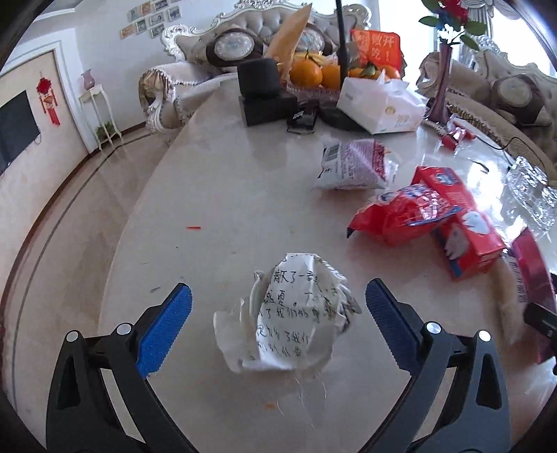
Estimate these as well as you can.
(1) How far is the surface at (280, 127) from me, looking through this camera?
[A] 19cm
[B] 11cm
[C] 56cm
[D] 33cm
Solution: D
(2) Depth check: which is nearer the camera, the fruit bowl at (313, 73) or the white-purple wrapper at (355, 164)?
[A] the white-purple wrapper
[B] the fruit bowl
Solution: A
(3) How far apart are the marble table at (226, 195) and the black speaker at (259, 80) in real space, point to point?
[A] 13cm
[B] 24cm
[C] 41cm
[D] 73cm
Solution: B
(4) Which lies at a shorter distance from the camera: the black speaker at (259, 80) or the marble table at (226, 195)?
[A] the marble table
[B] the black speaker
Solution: A
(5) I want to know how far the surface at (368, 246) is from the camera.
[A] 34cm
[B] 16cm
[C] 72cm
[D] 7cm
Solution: B
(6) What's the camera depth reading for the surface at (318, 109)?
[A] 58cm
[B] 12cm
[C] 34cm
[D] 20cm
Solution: C
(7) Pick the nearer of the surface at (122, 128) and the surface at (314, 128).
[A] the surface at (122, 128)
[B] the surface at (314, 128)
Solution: B
